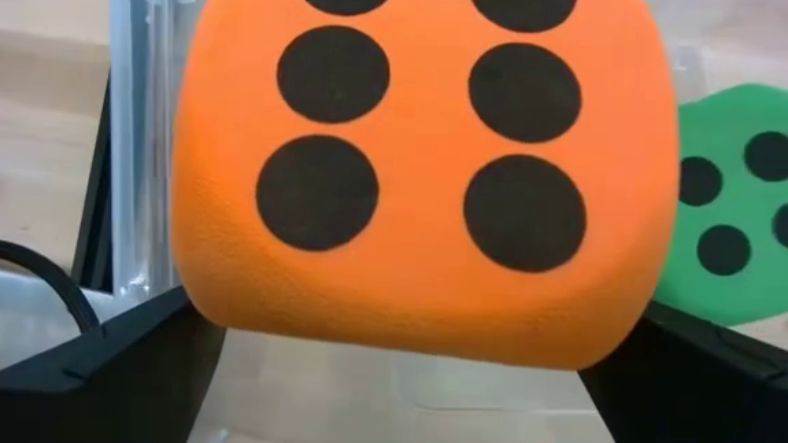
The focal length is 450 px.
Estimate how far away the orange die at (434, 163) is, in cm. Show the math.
Real size ≈ 7.3 cm
Opposite edges: (174, 163), (676, 163)
Size in the image = 676 - 174 = 502 px
Distance = focal length * real size / size in the image = 450 * 7.3 / 502 = 6.5 cm
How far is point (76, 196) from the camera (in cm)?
26.2
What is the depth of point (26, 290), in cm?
25.2
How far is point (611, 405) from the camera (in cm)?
8.5
